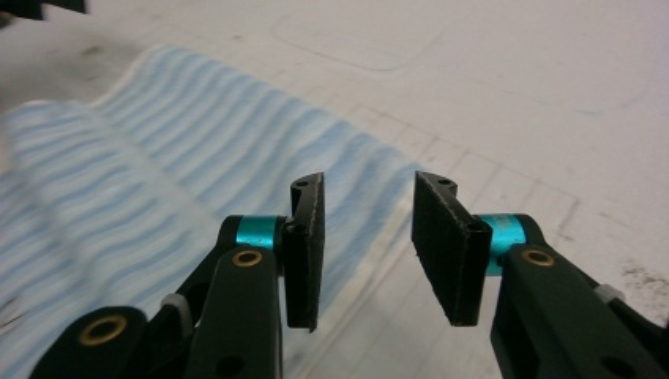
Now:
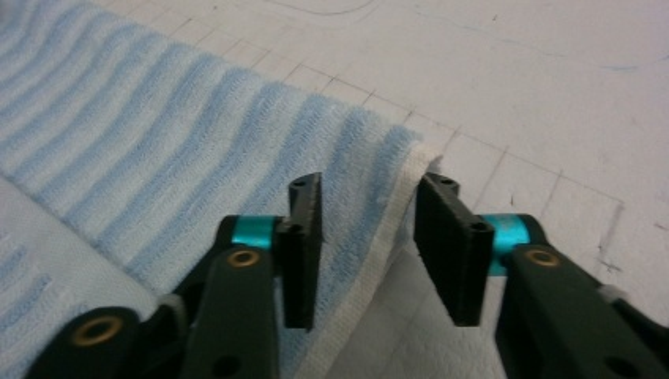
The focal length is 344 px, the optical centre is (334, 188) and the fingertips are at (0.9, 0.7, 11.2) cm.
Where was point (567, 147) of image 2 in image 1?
[544, 163]
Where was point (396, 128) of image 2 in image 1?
[422, 148]
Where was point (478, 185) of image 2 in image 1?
[477, 188]
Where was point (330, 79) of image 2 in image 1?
[380, 115]
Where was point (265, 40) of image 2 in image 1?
[335, 88]
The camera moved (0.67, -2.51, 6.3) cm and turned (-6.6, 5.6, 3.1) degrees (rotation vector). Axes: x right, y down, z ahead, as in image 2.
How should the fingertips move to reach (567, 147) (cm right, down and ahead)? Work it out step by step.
In image 1: (544, 163)
Lens distortion: small
Without the rotation = (544, 163) rotated by (6.6, -5.6, -3.1) degrees = (501, 115)
Shift in x = 501 − 567 = -66 px
Pixels from centre = 501 − 334 = 167 px
Depth = (focal length × move right − pixels from centre × move ahead) / shift = (344 × 0.67 − 167 × 6.3) / (-66) = (230.48 − 1052.1) / (-66) = -821.62 / (-66) = 12.4 cm
Right of the camera = (x − centre x) × depth / focal length = (567 − 334) × 12.4 / 344 = 8.4 cm
Down from the camera = (y − centre y) × depth / focal length = (147 − 188) × 12.4 / 344 = -1.5 cm
Offset = (right, down, depth) − fingertips = (8.4, -1.5, 12.4) − (0.9, 0.7, 11.2) = (7.5, -2.2, 1.2) cm
If I closed now, would that point be between the fingertips? no
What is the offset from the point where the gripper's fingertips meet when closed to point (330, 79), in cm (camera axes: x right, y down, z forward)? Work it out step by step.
In image 1: (380, 115)
Lens distortion: small
Without the rotation = (380, 115) rotated by (6.6, -5.6, -3.1) degrees = (342, 72)
Shift in x = 342 − 330 = 12 px
Pixels from centre = 342 − 334 = 8 px
Depth = (focal length × move right − pixels from centre × move ahead) / shift = (344 × 0.67 − 8 × 6.3) / 12 = (230.48 − 50.4) / 12 = 180.08 / 12 = 15.0 cm
Right of the camera = (x − centre x) × depth / focal length = (330 − 334) × 15.0 / 344 = -0.2 cm
Down from the camera = (y − centre y) × depth / focal length = (79 − 188) × 15.0 / 344 = -4.8 cm
Offset = (right, down, depth) − fingertips = (-0.2, -4.8, 15.0) − (0.9, 0.7, 11.2) = (-1.1, -5.5, 3.8) cm
If I closed now, would that point be between the fingertips? no
